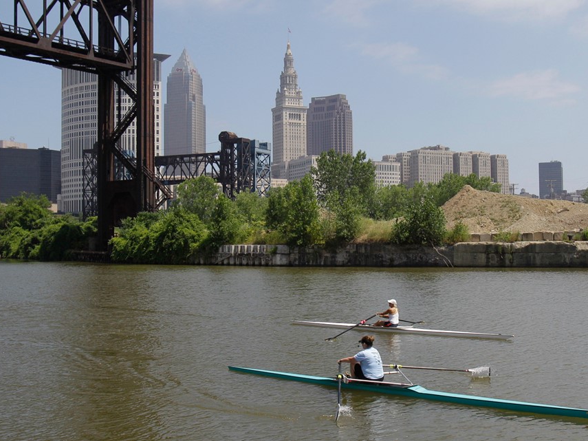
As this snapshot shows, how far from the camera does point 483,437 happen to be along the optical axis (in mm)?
13015

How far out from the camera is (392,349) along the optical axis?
70.5ft

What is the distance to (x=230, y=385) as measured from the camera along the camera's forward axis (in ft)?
55.6

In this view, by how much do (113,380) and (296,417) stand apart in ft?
18.6

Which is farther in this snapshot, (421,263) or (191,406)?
(421,263)

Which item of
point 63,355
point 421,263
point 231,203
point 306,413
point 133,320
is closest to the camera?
point 306,413

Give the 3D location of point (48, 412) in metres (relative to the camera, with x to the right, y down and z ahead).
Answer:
(-5.30, 4.15, 14.95)

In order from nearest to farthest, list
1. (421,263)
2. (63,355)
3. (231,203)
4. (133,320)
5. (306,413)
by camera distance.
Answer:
1. (306,413)
2. (63,355)
3. (133,320)
4. (421,263)
5. (231,203)

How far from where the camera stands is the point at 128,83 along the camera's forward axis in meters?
70.5

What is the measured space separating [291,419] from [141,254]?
2143 inches

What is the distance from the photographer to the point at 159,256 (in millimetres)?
66081

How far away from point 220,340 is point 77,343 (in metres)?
4.66

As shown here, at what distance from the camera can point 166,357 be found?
2025 centimetres

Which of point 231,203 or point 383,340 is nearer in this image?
point 383,340

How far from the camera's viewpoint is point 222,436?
522 inches

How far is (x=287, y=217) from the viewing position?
62.4m

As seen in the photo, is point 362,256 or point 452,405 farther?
point 362,256

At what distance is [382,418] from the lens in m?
14.4

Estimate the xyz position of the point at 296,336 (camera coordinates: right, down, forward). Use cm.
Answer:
(7, 393, 2361)

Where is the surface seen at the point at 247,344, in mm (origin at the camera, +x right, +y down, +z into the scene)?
(-1472, 3953, 22144)

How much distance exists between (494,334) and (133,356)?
11.4 metres

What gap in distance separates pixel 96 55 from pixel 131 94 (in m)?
5.27

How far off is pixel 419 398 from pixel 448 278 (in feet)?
95.3
